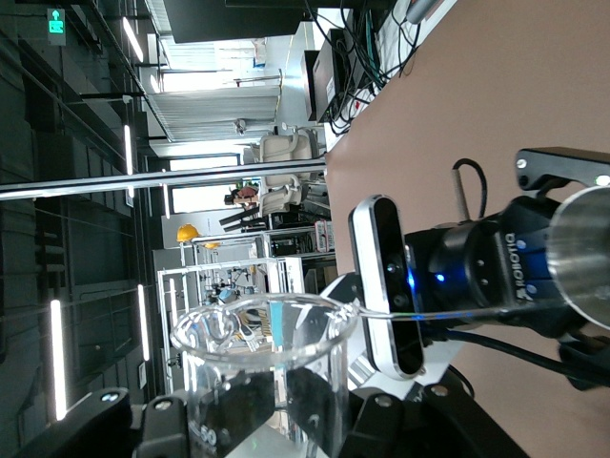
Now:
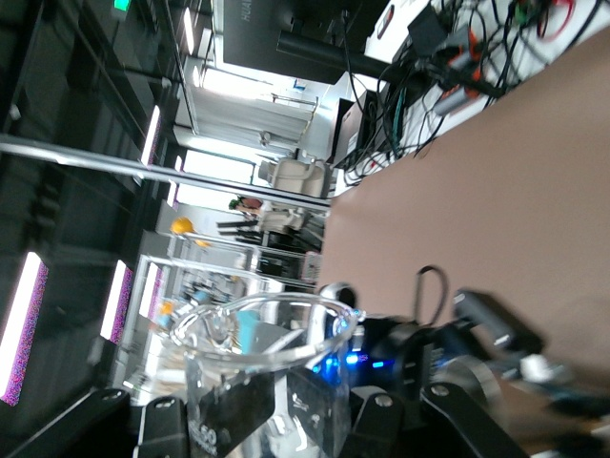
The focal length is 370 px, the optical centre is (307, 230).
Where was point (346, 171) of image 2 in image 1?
[332, 121]
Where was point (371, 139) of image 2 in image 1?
[349, 78]
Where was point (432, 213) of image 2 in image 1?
[435, 126]
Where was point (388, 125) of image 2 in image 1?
[362, 54]
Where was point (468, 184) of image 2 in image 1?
[466, 80]
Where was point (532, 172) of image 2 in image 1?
[536, 35]
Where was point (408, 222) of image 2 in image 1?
[412, 146]
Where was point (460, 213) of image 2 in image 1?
[466, 112]
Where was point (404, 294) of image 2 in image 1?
[428, 218]
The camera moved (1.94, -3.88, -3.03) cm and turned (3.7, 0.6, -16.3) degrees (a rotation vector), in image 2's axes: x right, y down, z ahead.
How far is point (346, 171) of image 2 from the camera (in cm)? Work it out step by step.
In image 1: (332, 121)
Lens distortion: small
Without the rotation = (332, 121) rotated by (-3.7, -0.6, 16.3) degrees = (354, 157)
Shift in y = 157 - 171 = -14 px
Pixels from centre = 157 - 230 = -73 px
Depth = (focal length * move down - pixels from centre * move ahead) / shift = (370 * (-3.88) - (-73) * (-3.03)) / (-14) = (-1435.6 - 221.19) / (-14) = -1656.79 / (-14) = 118.3 cm
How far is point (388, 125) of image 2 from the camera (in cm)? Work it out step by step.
In image 1: (362, 54)
Lens distortion: small
Without the rotation = (362, 54) rotated by (-3.7, -0.6, 16.3) degrees = (399, 104)
Shift in y = 104 - 125 = -21 px
Pixels from centre = 104 - 230 = -126 px
Depth = (focal length * move down - pixels from centre * move ahead) / shift = (370 * (-3.88) - (-126) * (-3.03)) / (-21) = (-1435.6 - 381.78) / (-21) = -1817.38 / (-21) = 86.5 cm
